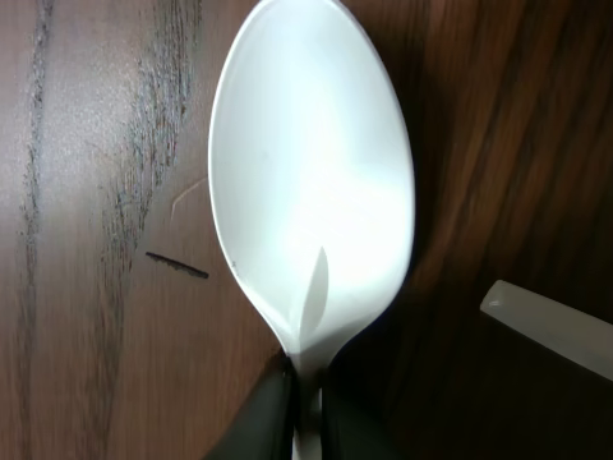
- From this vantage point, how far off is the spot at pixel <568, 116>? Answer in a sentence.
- Measured from the camera, the spot at pixel <568, 116> is 80mm away.
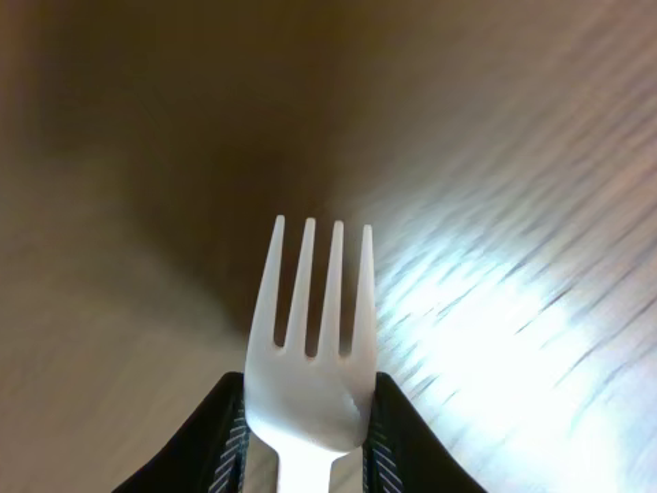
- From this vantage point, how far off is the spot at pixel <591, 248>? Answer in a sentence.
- Measured from the camera, the spot at pixel <591, 248> is 93mm away.
